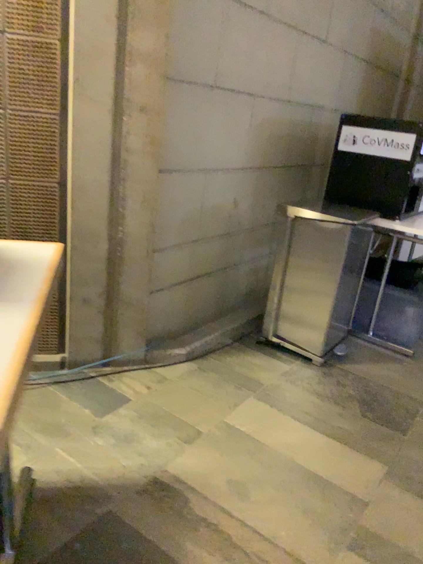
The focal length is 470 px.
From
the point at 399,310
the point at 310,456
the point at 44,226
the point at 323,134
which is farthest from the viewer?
the point at 323,134

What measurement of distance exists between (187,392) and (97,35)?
1435 mm

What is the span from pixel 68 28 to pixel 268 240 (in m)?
1.87

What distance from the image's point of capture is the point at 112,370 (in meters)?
2.10

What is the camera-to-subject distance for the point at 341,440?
71.5 inches

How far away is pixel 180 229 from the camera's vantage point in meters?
2.43

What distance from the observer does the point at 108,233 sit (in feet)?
6.35

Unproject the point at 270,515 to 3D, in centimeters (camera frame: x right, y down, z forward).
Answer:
(19, 74, 144)

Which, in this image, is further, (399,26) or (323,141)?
(399,26)

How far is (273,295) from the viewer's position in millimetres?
2469

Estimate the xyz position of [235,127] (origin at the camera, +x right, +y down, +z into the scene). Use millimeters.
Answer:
(137, -808, 2543)

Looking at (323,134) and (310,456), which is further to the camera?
(323,134)

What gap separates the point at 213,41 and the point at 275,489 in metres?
1.93

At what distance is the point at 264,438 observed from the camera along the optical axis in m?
1.77

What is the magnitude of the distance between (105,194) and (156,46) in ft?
1.93

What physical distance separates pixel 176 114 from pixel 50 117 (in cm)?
61

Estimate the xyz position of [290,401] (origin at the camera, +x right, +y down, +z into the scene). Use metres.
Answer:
(0.35, 0.55, 2.04)

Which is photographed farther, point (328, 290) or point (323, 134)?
point (323, 134)

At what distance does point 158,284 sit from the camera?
2418 mm

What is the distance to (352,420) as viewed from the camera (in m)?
1.95

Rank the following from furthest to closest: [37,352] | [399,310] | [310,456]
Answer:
[399,310] → [37,352] → [310,456]

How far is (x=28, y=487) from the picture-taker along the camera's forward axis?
1410 millimetres

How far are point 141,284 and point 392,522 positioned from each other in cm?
133
